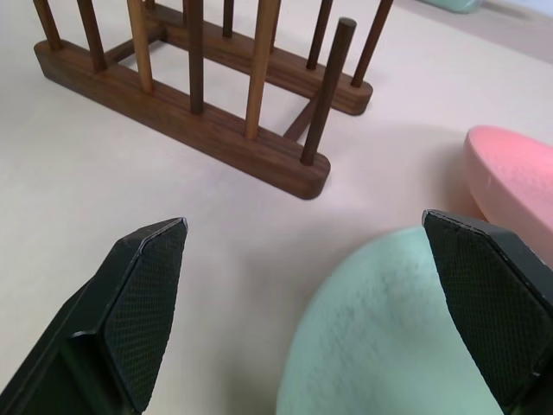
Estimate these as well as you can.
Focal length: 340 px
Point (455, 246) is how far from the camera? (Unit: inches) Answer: 3.4 inches, roughly.
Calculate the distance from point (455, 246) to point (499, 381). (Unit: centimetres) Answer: About 3.0 centimetres apart.
